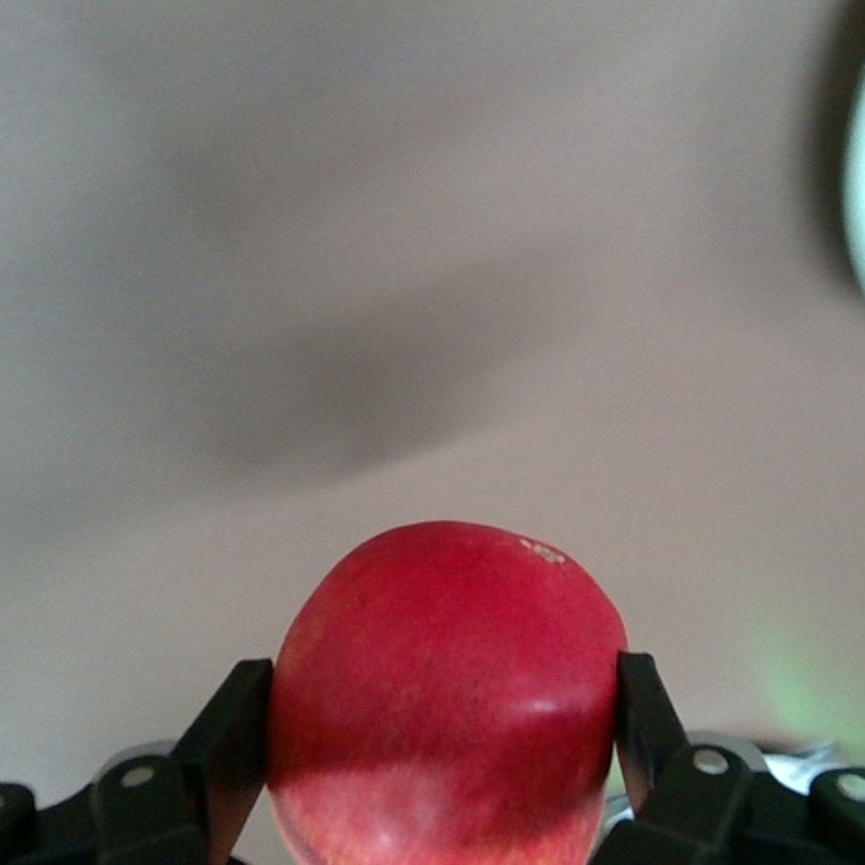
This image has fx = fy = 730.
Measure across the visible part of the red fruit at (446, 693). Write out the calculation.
Real span ~ 6.5 cm
Endpoints: (272, 693), (615, 693)
Span in the image = 615 - 272 = 343 px
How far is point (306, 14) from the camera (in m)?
0.21
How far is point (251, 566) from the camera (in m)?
0.37
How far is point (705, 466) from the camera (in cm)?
34.8
